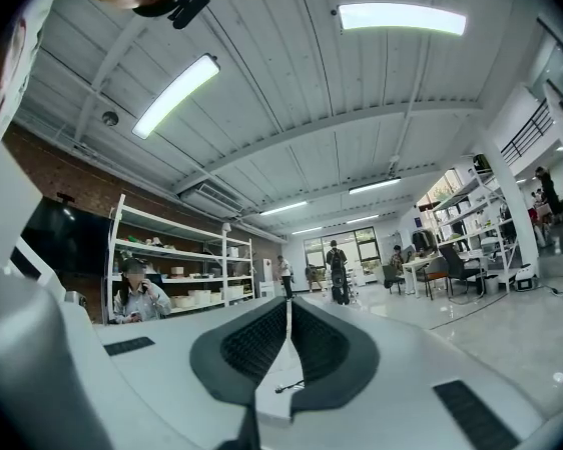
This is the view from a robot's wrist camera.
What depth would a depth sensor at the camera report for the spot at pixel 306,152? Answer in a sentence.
Seen from the camera, the spot at pixel 306,152 lies at a depth of 2.47 meters.
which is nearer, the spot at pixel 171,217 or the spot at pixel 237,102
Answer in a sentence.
In this photo, of the spot at pixel 171,217 and the spot at pixel 237,102, the one closer to the camera is the spot at pixel 237,102.
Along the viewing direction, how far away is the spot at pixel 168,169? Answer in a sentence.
Seen from the camera, the spot at pixel 168,169 lies at a depth of 2.42 meters.
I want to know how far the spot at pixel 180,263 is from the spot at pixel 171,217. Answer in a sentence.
In the real scene, the spot at pixel 180,263 and the spot at pixel 171,217 are separated by 0.95 meters, point to point.
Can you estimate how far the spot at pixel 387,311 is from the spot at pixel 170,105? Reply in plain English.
Straight-line distance, the spot at pixel 170,105 to the spot at pixel 387,311: 4.43 meters.
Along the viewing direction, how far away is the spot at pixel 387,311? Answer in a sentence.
The spot at pixel 387,311 has a depth from the camera of 2.31 meters.
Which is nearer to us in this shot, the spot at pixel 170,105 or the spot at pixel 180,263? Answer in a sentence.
Between the spot at pixel 170,105 and the spot at pixel 180,263, the one that comes first in depth is the spot at pixel 170,105.
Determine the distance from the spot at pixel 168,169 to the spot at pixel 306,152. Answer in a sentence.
distance from the spot at pixel 168,169 to the spot at pixel 306,152 is roughly 2.58 meters
